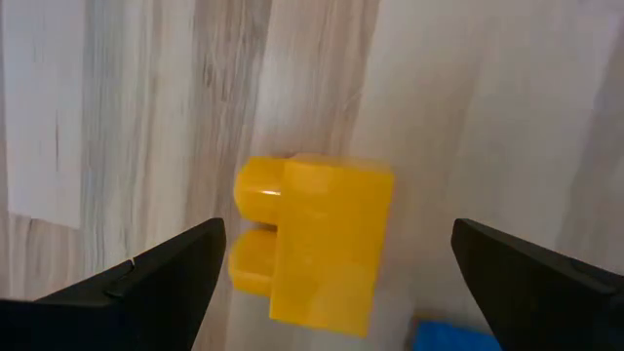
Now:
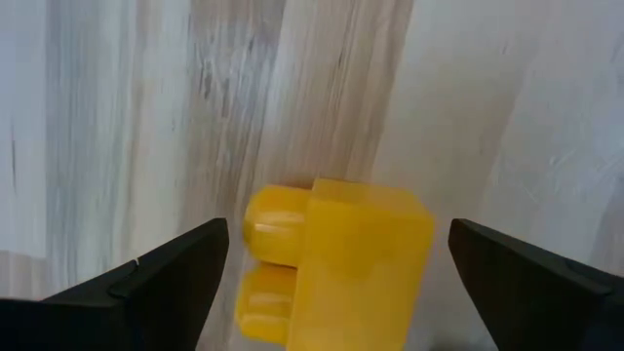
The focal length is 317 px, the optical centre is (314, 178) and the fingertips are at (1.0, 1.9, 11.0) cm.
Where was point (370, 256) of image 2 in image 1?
[339, 213]
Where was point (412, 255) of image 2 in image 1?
[375, 211]
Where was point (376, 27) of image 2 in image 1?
[350, 18]
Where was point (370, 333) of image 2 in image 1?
[342, 285]
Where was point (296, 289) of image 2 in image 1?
[277, 244]
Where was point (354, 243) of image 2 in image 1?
[324, 201]
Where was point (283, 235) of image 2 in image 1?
[266, 198]
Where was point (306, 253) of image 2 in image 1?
[285, 212]
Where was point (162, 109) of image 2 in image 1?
[173, 96]
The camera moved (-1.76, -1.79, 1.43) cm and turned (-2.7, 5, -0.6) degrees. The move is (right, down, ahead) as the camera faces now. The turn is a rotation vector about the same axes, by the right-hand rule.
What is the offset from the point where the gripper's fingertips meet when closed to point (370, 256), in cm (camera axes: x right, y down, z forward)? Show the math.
In image 1: (339, 213)
Lens distortion: small
Corrected for the turn = (339, 213) rotated by (2.7, -5, 0.6) degrees = (311, 198)
Disparity in x = 311 - 370 = -59 px
Pixels from centre = 311 - 314 = -3 px
Depth = (focal length * move right - pixels from centre * move ahead) / disparity = (317 * (-1.76) - (-3) * 1.43) / (-59) = (-557.92 - (-4.29)) / (-59) = -553.63 / (-59) = 9.4 cm
Right of the camera = (x - centre x) * depth / focal length = (370 - 314) * 9.4 / 317 = 1.7 cm
Down from the camera = (y - centre y) * depth / focal length = (256 - 178) * 9.4 / 317 = 2.3 cm
From the fingertips = (right, down, depth) - fingertips = (1.7, 2.3, 9.4) - (1.0, 1.9, 11.0) = (0.7, 0.4, -1.6) cm
Between the fingers? yes
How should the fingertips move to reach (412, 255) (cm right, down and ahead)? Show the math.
In image 1: (375, 211)
Lens distortion: small
Corrected for the turn = (375, 211) rotated by (2.7, -5, 0.6) degrees = (346, 196)
Disparity in x = 346 - 412 = -66 px
Pixels from centre = 346 - 314 = 32 px
Depth = (focal length * move right - pixels from centre * move ahead) / disparity = (317 * (-1.76) - 32 * 1.43) / (-66) = (-557.92 - 45.76) / (-66) = -603.68 / (-66) = 9.1 cm
Right of the camera = (x - centre x) * depth / focal length = (412 - 314) * 9.1 / 317 = 2.8 cm
Down from the camera = (y - centre y) * depth / focal length = (255 - 178) * 9.1 / 317 = 2.2 cm
From the fingertips = (right, down, depth) - fingertips = (2.8, 2.2, 9.1) - (1.0, 1.9, 11.0) = (1.8, 0.3, -1.9) cm
Between the fingers? yes
